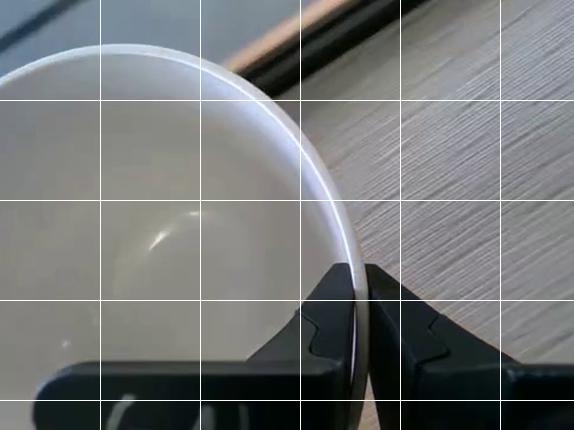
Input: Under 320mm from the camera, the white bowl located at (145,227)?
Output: yep
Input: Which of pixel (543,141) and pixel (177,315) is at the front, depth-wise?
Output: pixel (177,315)
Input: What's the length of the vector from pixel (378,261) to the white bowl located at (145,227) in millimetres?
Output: 127
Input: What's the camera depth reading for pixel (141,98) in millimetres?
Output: 127
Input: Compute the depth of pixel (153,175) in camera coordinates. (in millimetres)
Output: 149
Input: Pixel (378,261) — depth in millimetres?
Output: 220
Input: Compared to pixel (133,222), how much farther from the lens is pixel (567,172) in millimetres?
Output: 50
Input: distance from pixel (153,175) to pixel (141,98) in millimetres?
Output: 32
